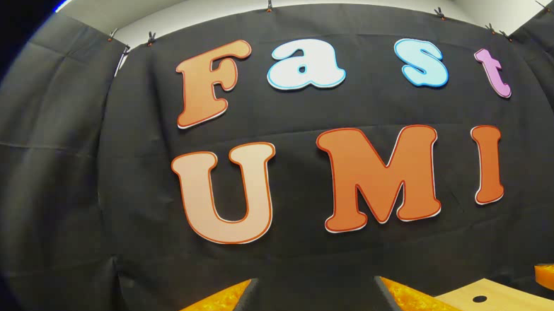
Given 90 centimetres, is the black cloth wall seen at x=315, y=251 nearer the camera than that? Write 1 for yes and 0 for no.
1
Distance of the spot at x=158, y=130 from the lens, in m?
Approximately 0.753 metres
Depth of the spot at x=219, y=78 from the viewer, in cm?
Approximately 73.3 centimetres
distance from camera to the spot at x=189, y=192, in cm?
Approximately 69.4 centimetres
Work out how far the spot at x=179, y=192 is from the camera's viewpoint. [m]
Approximately 0.717 metres
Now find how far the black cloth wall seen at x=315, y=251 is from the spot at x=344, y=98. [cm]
Approximately 52.5 centimetres
